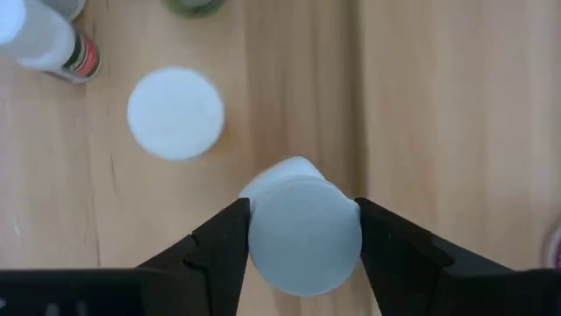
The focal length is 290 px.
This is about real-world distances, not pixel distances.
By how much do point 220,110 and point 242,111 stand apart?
6.8cm

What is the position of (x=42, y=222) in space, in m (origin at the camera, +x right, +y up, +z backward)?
(-0.159, -0.042, -0.190)

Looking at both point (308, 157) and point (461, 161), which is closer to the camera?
point (461, 161)

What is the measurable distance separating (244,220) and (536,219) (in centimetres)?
20.1

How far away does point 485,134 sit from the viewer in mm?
177

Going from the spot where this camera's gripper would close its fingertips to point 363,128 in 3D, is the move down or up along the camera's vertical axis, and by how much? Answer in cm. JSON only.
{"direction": "up", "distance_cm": 3.7}

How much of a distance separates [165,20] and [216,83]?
0.182 feet

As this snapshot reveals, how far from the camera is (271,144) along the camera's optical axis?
208 mm

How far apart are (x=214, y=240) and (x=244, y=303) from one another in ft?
0.532

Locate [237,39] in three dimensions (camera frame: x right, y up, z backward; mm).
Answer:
(-30, 86, -203)

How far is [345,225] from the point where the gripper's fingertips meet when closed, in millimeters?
21

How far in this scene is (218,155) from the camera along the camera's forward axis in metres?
0.203

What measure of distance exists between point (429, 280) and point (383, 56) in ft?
0.464

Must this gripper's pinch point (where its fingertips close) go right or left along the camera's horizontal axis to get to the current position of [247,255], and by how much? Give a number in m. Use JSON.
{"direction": "left", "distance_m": 0.021}

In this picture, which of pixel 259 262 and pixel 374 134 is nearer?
pixel 259 262

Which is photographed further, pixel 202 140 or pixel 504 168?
pixel 504 168

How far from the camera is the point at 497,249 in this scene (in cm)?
18.0

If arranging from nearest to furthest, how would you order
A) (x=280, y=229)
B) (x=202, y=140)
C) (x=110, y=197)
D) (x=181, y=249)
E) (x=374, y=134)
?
(x=181, y=249) → (x=280, y=229) → (x=202, y=140) → (x=374, y=134) → (x=110, y=197)

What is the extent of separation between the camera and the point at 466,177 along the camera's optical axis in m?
0.176

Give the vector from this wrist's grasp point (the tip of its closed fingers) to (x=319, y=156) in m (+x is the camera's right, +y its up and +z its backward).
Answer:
(0.019, 0.021, -0.103)

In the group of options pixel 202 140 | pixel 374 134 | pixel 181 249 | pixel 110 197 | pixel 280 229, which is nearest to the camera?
pixel 181 249

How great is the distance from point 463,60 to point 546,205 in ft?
0.359

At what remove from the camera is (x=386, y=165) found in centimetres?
17.0

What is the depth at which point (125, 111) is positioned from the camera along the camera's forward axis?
195 millimetres

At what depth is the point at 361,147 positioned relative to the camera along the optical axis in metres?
0.175

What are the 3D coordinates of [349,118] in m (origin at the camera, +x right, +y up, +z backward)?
(0.053, 0.032, -0.214)

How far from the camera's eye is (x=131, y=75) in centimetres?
19.5
